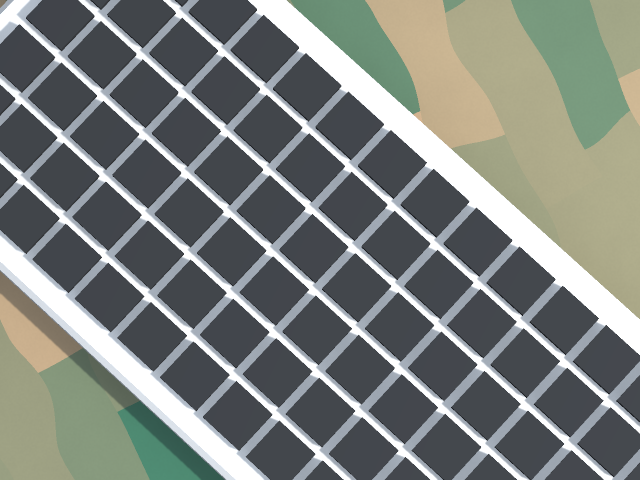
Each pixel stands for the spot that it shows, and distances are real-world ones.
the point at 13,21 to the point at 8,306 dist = 9.4 cm
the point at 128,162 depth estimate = 96.6 cm
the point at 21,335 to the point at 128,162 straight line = 6.8 cm
